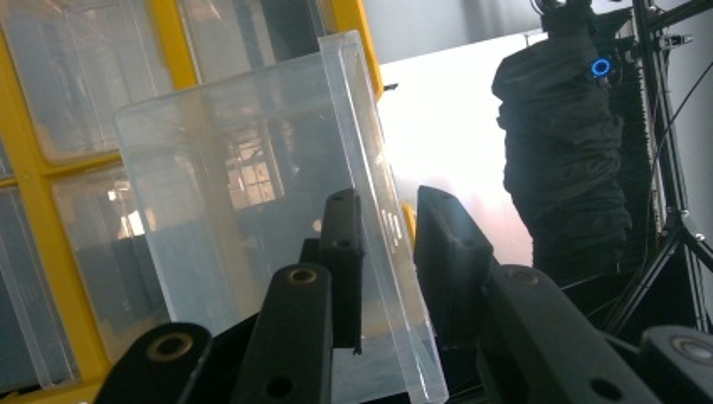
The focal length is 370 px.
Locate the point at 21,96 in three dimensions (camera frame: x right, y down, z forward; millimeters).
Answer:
(-183, -57, 199)

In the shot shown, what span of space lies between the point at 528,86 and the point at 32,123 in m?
1.560

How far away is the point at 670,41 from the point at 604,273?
34.23 inches

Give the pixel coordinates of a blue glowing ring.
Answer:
(601, 68)

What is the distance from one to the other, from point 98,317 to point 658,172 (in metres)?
1.605

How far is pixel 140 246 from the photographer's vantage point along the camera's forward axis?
0.692 ft

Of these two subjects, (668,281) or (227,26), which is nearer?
(227,26)

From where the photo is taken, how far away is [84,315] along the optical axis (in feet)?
0.675

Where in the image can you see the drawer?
[253, 209]

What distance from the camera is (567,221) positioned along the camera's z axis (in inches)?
58.41

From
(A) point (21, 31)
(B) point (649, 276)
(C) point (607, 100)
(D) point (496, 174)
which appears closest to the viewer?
(A) point (21, 31)

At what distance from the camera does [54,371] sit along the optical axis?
0.672ft

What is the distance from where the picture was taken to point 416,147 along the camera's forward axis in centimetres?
186.7

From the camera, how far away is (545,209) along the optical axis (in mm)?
1509

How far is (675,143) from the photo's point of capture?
121.0 cm

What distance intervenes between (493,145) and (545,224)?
48.7cm

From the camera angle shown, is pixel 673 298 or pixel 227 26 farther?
pixel 673 298

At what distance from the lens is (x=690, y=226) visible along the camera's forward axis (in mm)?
1189

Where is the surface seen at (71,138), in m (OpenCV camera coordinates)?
(-0.160, -0.035, 0.204)
